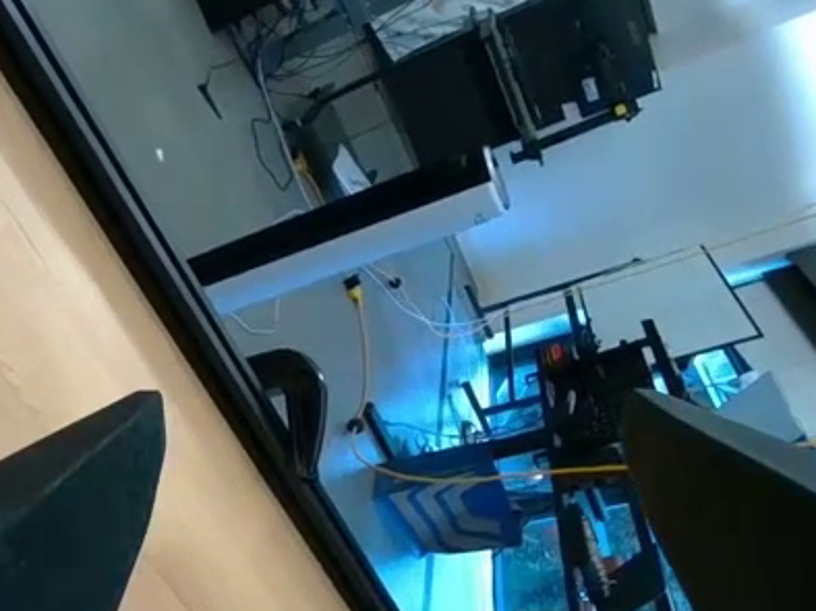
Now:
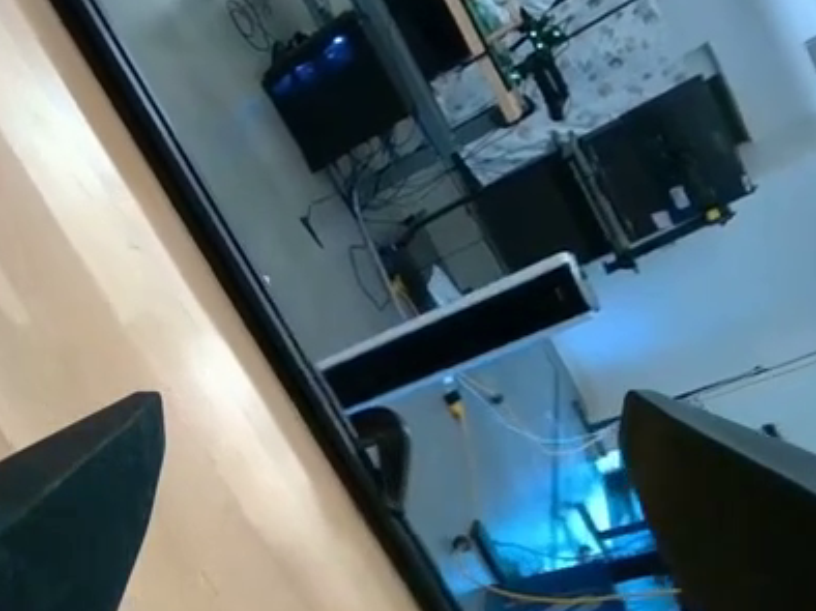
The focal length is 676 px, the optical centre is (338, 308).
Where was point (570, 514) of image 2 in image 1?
[456, 393]
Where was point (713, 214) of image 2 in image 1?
[620, 109]
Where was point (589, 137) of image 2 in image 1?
[505, 16]
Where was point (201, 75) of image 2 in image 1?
out of view
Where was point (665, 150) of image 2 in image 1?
[582, 37]
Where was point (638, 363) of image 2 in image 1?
[532, 250]
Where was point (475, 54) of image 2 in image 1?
out of view
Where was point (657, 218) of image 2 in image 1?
[566, 109]
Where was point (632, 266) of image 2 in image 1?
[538, 157]
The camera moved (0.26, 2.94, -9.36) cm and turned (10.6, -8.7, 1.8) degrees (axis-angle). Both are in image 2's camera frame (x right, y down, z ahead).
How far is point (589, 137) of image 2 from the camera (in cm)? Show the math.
Match in image 1: (505, 16)
Lens distortion: small
Corrected for the turn = (505, 16) rotated by (-10.6, 8.7, -1.8) degrees = (598, 138)
Parallax in x = 598 − 589 = 9 px, too small to triangulate
Estimated depth ≈ 289.1 cm
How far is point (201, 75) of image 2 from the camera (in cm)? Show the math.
Match in image 1: out of view, so can't triangulate
Estimated depth ≈ 244.5 cm
